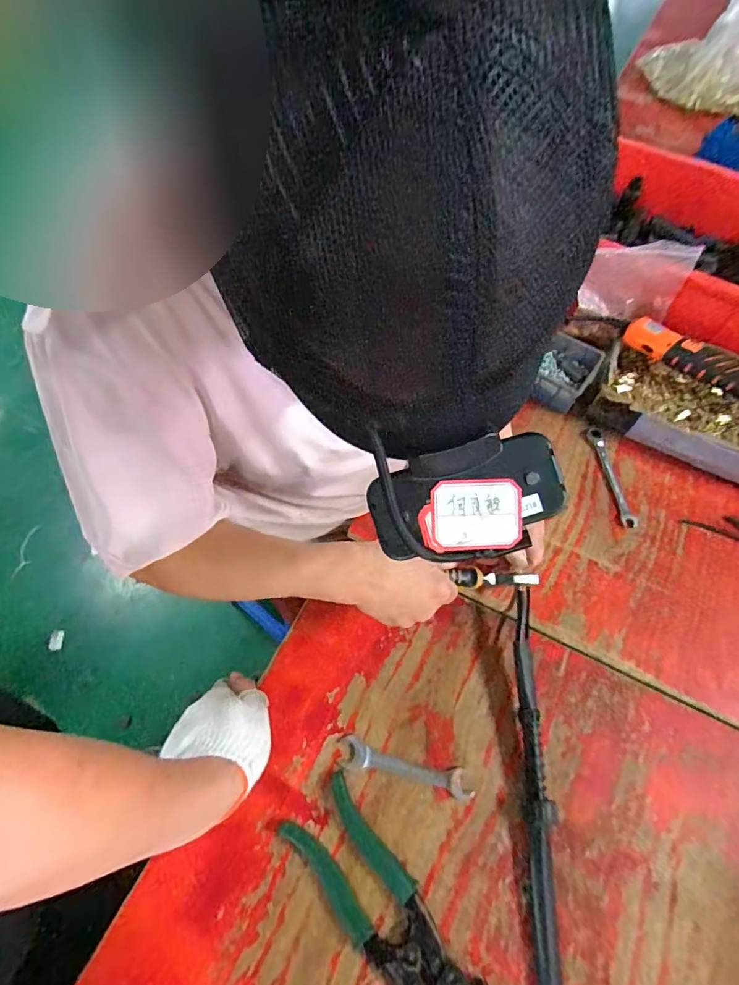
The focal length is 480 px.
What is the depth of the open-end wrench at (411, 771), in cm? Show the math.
Opposite edges: (341, 751), (475, 792)
Physical size parallel to the image plane ≈ 14.0 cm
Size in the image = √((475 - 341)² + (792 - 751)²) = 140 px
Distance = focal length · physical size / size in the image = 480 · 14.0 / 140 = 48.0 cm
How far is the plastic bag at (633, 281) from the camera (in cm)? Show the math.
Opposite edges: (578, 312), (702, 247)
Physical size parallel to the image plane ≈ 19.7 cm
Size in the image = √((702 - 578)² + (312 - 247)²) = 140 px
Distance = focal length · physical size / size in the image = 480 · 19.7 / 140 = 67.5 cm
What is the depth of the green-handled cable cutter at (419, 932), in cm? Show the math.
Opposite edges: (332, 771), (477, 984)
Physical size parallel to the image plane ≈ 22.7 cm
Size in the image = √((477 - 332)² + (984 - 771)²) = 258 px
Distance = focal length · physical size / size in the image = 480 · 22.7 / 258 = 42.2 cm
